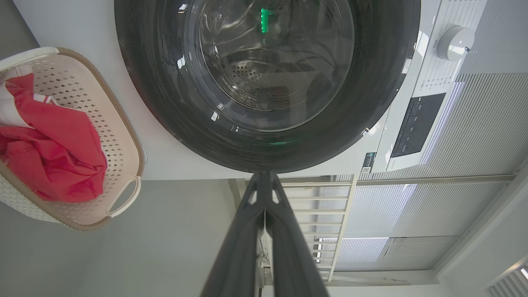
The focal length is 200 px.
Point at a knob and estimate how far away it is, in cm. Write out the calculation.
Pixel: (457, 39)
Edges: (451, 60), (460, 26)
Span in pixels = √((460 - 451)² + (60 - 26)²) = 35 px
True span ≈ 5.8 cm
Distance from the camera = focal length · true span / span in pixels = 200 · 5.8 / 35 = 33.1 cm
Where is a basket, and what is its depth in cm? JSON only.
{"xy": [68, 79], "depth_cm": 38.0}
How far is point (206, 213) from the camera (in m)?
1.269
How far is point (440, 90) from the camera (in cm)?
42.0
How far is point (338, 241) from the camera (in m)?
2.158
